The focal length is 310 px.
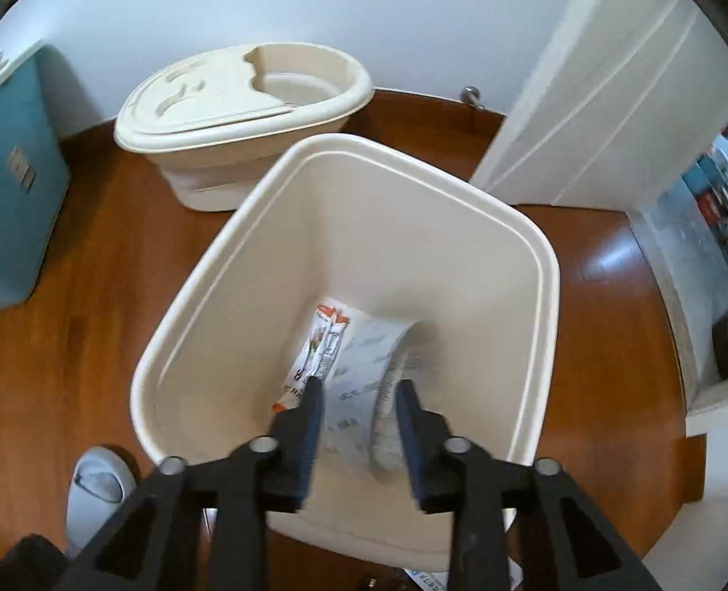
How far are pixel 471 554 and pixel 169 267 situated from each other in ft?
1.614

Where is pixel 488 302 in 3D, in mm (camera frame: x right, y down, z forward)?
(113, 5, 260)

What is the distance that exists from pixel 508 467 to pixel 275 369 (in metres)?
0.283

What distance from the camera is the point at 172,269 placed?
1.315 ft

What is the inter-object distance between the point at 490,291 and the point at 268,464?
236 millimetres

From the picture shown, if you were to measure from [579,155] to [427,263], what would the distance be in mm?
487

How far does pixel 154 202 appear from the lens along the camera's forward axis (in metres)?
0.445

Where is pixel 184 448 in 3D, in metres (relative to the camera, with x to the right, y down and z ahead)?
(-0.095, 0.081, 0.127)

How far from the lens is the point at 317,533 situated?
103 mm

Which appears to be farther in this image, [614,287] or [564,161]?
[614,287]

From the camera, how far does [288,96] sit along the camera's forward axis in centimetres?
47.9

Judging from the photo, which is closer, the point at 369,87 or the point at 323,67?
the point at 369,87

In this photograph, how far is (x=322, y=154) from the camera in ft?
0.672

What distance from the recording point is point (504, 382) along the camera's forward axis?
0.622 feet

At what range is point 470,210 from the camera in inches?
8.37

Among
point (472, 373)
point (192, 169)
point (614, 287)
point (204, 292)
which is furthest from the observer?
point (614, 287)

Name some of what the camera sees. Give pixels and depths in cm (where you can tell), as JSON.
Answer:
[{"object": "curled white printed paper strip", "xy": [370, 372]}, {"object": "orange-and-white sachet wrapper", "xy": [318, 352], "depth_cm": 37.5}, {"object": "tall cream plastic waste bin", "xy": [455, 253], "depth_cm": 25.2}]

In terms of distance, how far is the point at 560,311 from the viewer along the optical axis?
19.71 inches
